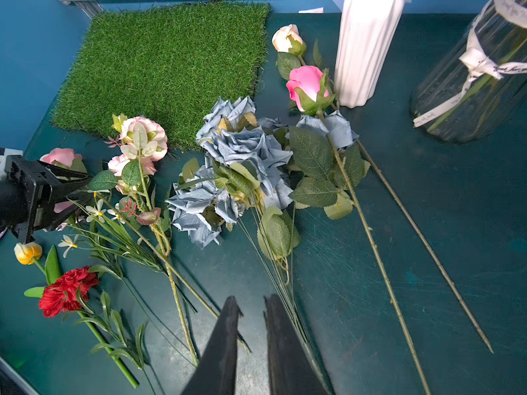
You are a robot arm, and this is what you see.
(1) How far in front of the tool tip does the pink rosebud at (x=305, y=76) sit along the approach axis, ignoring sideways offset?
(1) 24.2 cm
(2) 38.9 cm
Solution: (1)
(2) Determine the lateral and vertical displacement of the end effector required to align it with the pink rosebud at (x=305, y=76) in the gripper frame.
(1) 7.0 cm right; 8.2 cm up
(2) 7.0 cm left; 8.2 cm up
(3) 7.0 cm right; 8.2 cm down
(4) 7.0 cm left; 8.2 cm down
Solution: (1)
